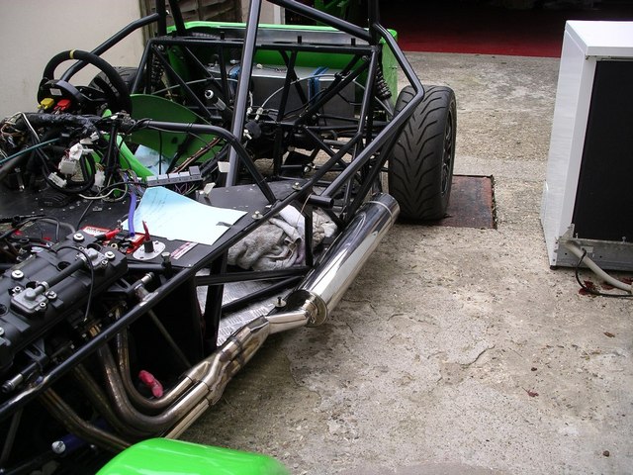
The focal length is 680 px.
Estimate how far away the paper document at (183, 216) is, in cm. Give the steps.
Endpoints: (143, 192), (243, 216)
Actual span ≈ 27.9 cm
Apparent span = √((243 − 143)² + (216 − 192)²) = 103 px
Distance = focal length × actual span ÷ apparent span = 680 × 27.9 ÷ 103 = 184.2 cm
